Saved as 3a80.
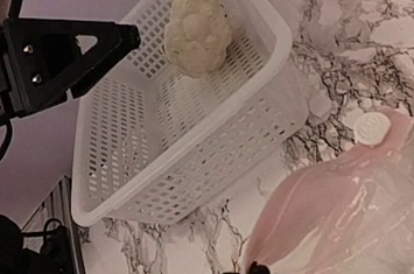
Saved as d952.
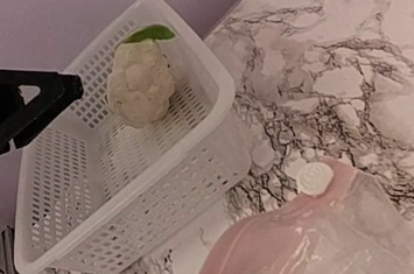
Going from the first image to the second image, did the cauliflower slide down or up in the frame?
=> down
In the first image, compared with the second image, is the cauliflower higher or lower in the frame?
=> higher
